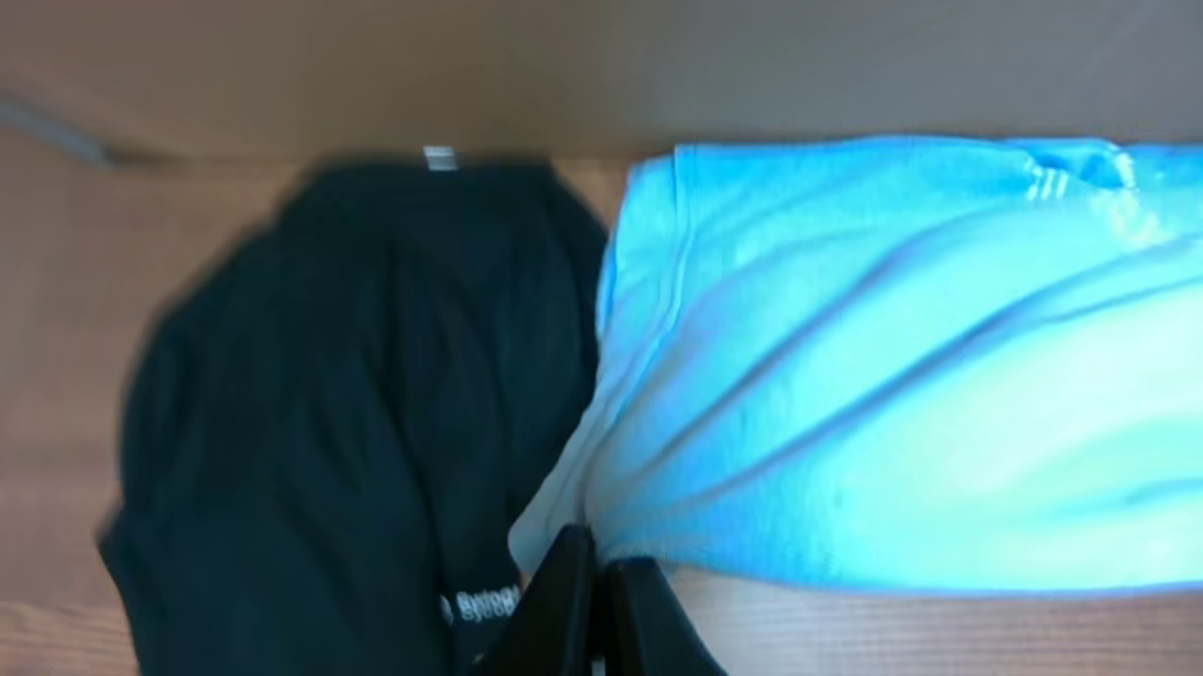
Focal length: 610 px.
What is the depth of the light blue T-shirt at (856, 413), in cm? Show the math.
Physical span ≈ 30.9 cm
Opposite edges: (856, 141), (856, 586)
Apparent span = 586 − 141 = 445 px
Depth = focal length × physical span ÷ apparent span = 610 × 30.9 ÷ 445 = 42.4 cm
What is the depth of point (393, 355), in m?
0.453
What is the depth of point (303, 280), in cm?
48.2
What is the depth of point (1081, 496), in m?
0.384
